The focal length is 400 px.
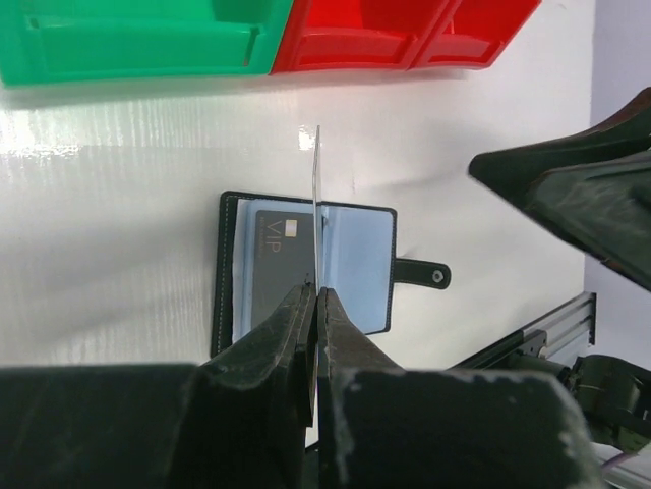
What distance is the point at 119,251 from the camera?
0.203 meters

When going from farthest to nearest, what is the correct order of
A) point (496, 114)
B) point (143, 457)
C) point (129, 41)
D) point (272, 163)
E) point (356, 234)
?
point (496, 114)
point (356, 234)
point (272, 163)
point (129, 41)
point (143, 457)

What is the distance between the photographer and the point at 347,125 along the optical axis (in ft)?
0.964

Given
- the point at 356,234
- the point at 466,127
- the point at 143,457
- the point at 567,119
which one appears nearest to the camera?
the point at 143,457

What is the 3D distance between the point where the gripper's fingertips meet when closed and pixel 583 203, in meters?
0.106

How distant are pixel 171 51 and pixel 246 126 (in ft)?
0.228

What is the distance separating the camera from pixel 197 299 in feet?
0.759

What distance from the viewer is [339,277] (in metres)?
0.292

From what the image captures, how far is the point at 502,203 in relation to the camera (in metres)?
0.450

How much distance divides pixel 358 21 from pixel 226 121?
13.5 cm

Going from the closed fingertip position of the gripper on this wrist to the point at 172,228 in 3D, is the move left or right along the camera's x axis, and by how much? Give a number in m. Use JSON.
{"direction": "left", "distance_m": 0.082}

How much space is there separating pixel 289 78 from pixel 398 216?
14.3cm

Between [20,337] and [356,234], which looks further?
[356,234]

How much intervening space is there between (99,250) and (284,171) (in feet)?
0.390

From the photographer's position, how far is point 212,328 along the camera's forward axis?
0.239m

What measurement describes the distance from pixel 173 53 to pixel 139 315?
0.432 feet

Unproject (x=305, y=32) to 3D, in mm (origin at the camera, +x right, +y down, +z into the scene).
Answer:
(-13, -113, 207)

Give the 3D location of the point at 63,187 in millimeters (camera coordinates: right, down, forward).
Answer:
(-125, -28, 185)

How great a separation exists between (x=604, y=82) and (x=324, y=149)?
1.929 ft

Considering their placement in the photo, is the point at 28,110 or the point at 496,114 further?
the point at 496,114

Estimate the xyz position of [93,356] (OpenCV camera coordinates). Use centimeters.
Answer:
(-12.0, 5.4, 19.9)

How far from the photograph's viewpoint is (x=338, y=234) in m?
0.288

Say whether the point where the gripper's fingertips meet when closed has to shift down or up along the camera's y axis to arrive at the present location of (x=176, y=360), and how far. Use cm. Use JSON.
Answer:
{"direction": "down", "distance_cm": 4.8}

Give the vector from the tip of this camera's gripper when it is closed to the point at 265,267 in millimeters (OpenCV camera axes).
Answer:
(-35, -4, 98)

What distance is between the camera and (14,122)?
6.76 inches

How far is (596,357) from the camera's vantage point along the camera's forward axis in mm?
423

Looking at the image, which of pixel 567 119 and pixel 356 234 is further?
pixel 567 119
